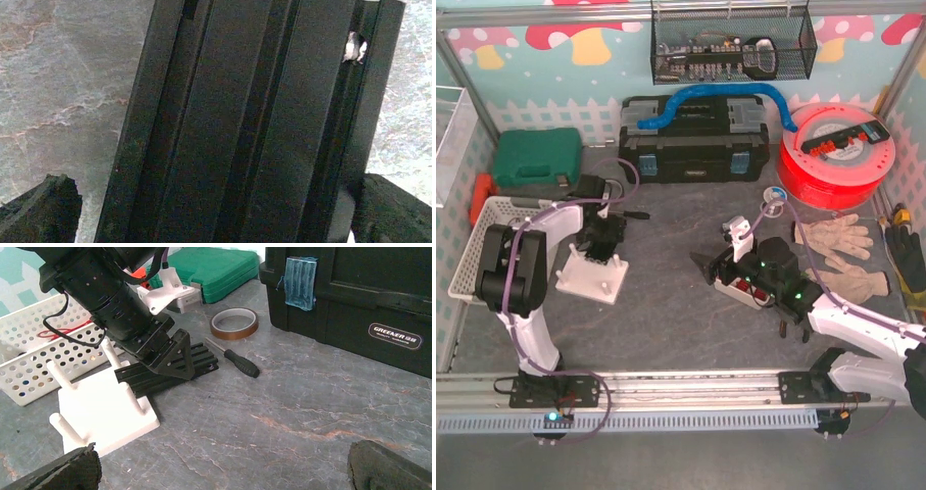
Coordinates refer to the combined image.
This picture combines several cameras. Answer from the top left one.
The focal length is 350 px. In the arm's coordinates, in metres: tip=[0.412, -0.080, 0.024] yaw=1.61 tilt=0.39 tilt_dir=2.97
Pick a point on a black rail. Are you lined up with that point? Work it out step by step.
Black rail: pixel (255, 120)
Going straight down, the gripper lands at: (218, 209)
Error right in the picture ≈ 0.008 m
Error up in the picture ≈ 0.027 m
Picture right, in the arm's axes = (cos(yaw), sin(yaw)) = (cos(1.61), sin(1.61)) = (-0.039, 0.999)
Picture up, in the arm's axes = (-sin(yaw), cos(yaw)) = (-0.999, -0.039)
Move = error right × picture right + error up × picture up = 0.008 × (-0.039, 0.999) + 0.027 × (-0.999, -0.039) = (-0.027, 0.007) m
Goal = tip + move = (0.412, -0.080) + (-0.027, 0.007) = (0.385, -0.073) m
Distance to move = √((-0.027)² + 0.007²) = 0.028 m
Lined up (within 0.02 m)? 0.028 ≥ 0.02, so no
